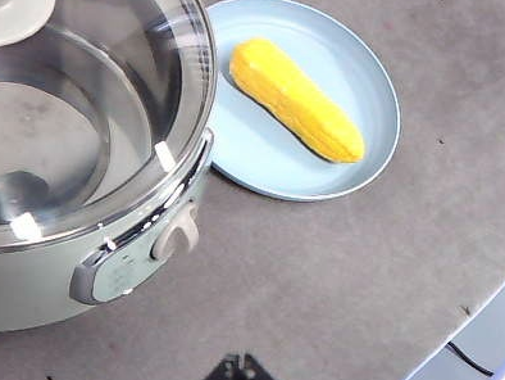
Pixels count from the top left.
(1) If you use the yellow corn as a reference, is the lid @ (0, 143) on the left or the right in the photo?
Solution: left
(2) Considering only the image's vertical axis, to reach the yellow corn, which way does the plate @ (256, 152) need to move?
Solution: up
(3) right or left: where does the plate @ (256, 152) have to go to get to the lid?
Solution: left
